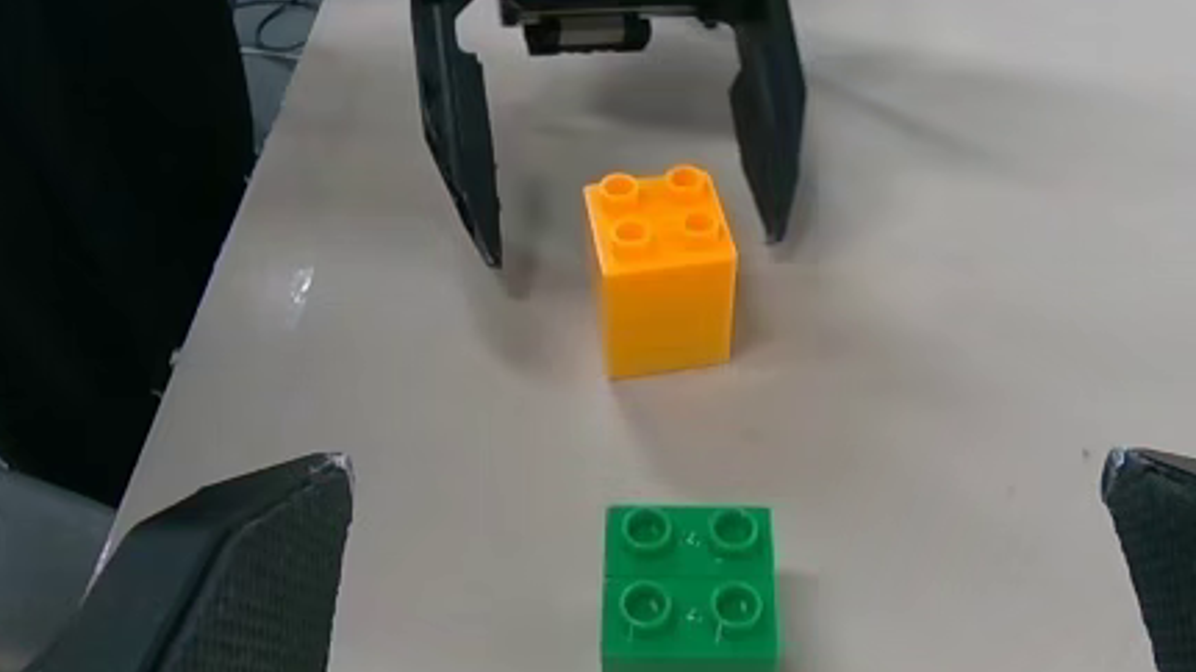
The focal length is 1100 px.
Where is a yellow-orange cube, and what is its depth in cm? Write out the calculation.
Position in the image: (661, 248)
Edges: (654, 179), (678, 367)
Size in pixels = √((678 − 654)² + (367 − 179)²) = 190 px
Physical size ≈ 4.3 cm
Distance = focal length × physical size / size in pixels = 1100 × 4.3 / 190 = 24.9 cm
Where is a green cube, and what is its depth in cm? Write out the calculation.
Position in the image: (692, 637)
Edges: (603, 622), (778, 622)
Size in pixels = 778 − 603 = 175 px
Physical size ≈ 2.9 cm
Distance = focal length × physical size / size in pixels = 1100 × 2.9 / 175 = 18.2 cm
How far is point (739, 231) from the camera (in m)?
0.288
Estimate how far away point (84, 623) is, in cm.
6.7
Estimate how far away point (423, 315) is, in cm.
27.1
